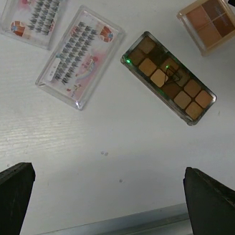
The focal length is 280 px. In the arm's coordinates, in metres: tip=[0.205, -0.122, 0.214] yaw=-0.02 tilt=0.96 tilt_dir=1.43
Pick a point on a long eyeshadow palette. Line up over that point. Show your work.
Long eyeshadow palette: at (168, 77)
Spot straight below the gripper: (86, 164)
Offset right in the picture ~ 0.105 m
Offset up in the picture ~ 0.115 m
Picture right, in the arm's axes = (cos(yaw), sin(yaw)) = (cos(-0.02), sin(-0.02)) = (1.000, -0.020)
Picture up, in the arm's axes = (-sin(yaw), cos(yaw)) = (0.020, 1.000)
Move = offset right * picture right + offset up * picture up = 0.105 * (1.000, -0.020) + 0.115 * (0.020, 1.000) = (0.107, 0.113) m
New position = tip + move = (0.205, -0.122) + (0.107, 0.113) = (0.312, -0.009) m
Distance to move = sqrt(0.107**2 + 0.113**2) = 0.156 m
Lined up already (within 0.02 m)? 0.156 >= 0.02, so no
